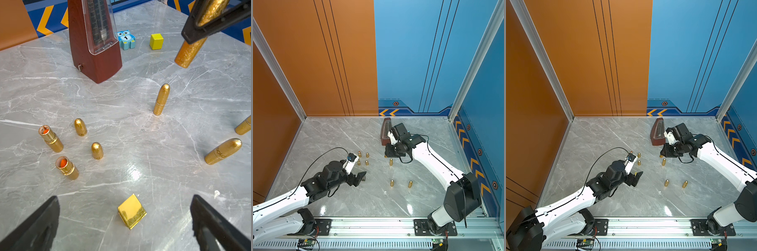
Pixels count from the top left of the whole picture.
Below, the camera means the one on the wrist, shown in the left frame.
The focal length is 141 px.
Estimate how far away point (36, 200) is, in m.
0.213
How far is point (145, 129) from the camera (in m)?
0.284
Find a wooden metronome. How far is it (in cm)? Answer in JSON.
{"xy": [97, 58], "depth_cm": 30.3}
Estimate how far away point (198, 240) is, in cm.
8.6
